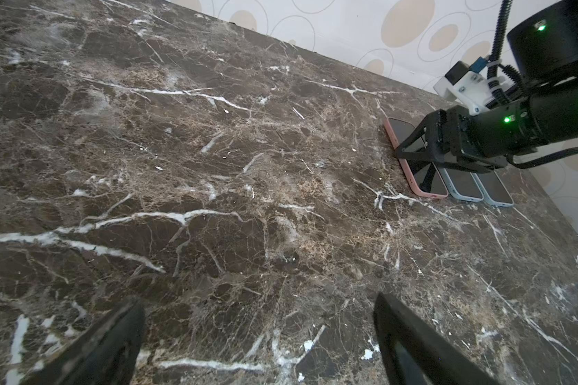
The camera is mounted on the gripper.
1. which way to nudge the arm for the case at (427, 176), left or right
Right, as far as I can tell.
2. How far does the hand need to go straight ahead to be even with the case at (427, 176)?
27.1 cm from the fingertips.
